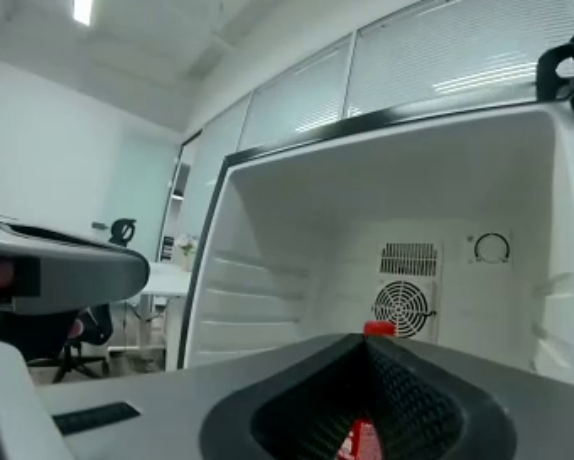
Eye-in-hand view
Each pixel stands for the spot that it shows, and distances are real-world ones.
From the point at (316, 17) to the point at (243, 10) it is 125 centimetres.
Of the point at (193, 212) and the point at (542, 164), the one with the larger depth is the point at (193, 212).
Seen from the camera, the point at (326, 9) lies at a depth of 145 centimetres.
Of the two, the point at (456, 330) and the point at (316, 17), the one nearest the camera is the point at (456, 330).
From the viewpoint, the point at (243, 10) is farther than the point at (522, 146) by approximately 213 centimetres.
